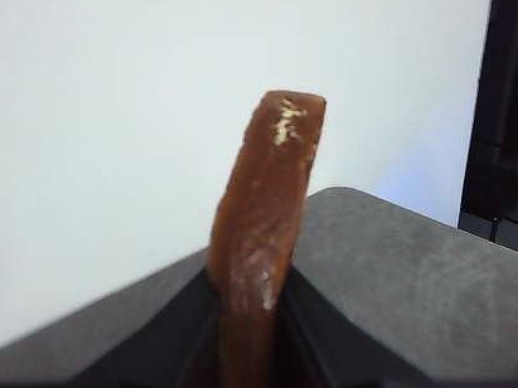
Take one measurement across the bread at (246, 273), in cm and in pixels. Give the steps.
Physical size: about 1.5 cm
Edges: (208, 268), (285, 279)
Size in pixels = sqrt((285 - 208)^2 + (279 - 268)^2) = 78 px
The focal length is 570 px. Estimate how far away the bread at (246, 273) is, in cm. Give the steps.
Distance = focal length * physical size / size in pixels = 570 * 1.5 / 78 = 11.0 cm
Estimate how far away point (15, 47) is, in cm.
66.0
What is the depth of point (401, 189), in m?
1.481
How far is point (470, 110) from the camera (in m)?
1.642
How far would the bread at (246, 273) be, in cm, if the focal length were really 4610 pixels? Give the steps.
Distance = focal length * physical size / size in pixels = 4610 * 1.5 / 78 = 88.7 cm
